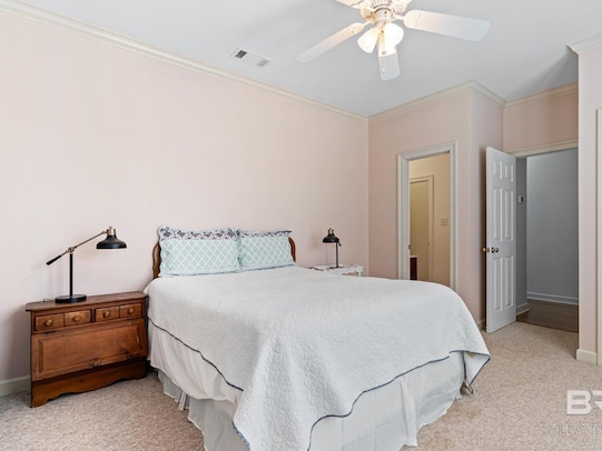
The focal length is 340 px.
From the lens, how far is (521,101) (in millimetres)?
3994

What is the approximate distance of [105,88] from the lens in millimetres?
2916

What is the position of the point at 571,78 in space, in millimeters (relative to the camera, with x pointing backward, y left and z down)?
(-3419, -2816, -1533)

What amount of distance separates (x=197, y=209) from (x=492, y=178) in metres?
3.17

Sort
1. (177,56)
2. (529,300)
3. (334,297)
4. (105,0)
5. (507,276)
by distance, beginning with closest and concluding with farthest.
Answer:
(334,297), (105,0), (177,56), (507,276), (529,300)

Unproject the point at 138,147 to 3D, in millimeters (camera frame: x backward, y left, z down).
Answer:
(-3066, 1392, -676)

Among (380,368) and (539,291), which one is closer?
(380,368)

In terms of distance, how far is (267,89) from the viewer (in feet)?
12.7

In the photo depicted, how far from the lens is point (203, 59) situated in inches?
131

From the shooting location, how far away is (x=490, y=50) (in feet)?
9.82

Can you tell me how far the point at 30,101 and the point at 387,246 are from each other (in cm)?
392

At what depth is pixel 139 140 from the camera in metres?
3.07

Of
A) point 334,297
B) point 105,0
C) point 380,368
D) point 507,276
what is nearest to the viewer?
point 380,368

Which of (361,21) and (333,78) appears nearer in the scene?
(361,21)

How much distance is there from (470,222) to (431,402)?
2.29 metres

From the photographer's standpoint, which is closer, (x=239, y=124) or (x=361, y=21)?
(x=361, y=21)

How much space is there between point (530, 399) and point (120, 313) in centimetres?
292

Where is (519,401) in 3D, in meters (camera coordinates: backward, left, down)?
(-2.17, -1.43, 1.15)

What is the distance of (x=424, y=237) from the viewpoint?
595 centimetres

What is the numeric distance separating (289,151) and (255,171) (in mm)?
555

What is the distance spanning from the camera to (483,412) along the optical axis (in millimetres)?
2051

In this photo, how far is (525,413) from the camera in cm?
202

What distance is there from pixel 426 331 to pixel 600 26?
2.80 meters
